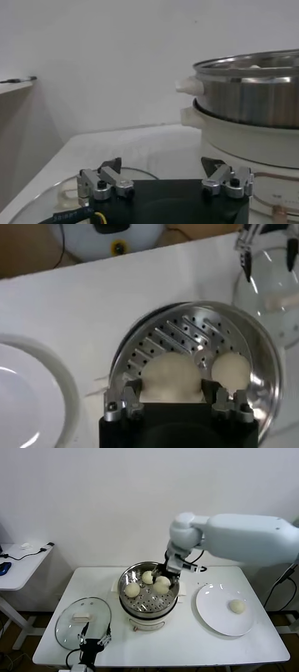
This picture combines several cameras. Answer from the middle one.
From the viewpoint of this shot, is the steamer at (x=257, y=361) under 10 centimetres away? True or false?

False.

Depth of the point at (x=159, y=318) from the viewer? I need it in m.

0.344

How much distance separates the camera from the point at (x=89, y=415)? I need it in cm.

50.2

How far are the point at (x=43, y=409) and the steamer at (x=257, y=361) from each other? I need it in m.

0.477

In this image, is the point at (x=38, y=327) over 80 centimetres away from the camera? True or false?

False.

